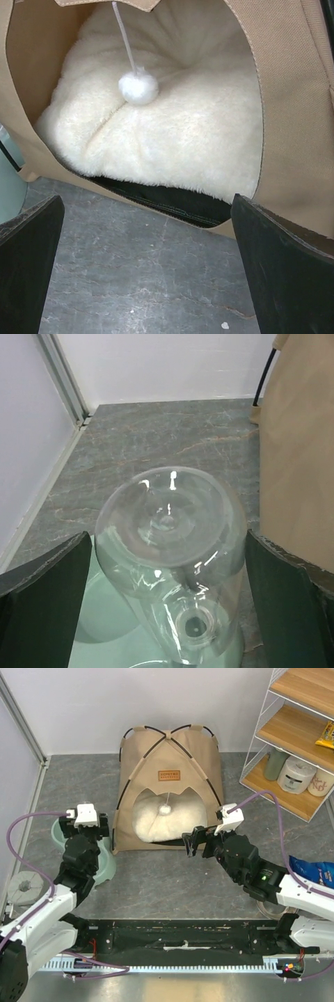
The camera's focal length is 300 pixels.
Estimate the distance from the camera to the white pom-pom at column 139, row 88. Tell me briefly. 0.291 meters, roughly.
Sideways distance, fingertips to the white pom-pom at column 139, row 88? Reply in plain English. 0.009 meters to the left to line up with the white pom-pom at column 139, row 88.
